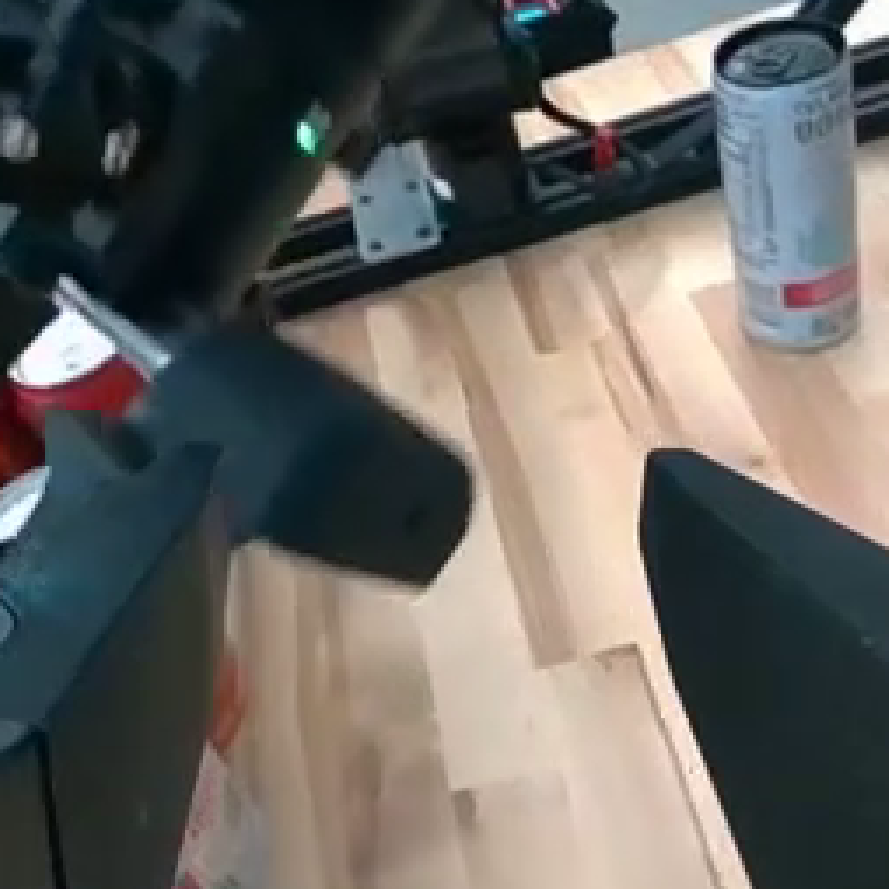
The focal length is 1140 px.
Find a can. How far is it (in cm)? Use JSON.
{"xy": [782, 61], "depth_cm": 48.1}
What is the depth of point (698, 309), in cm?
60.2
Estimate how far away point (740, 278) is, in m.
0.56
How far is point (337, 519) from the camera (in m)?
0.18
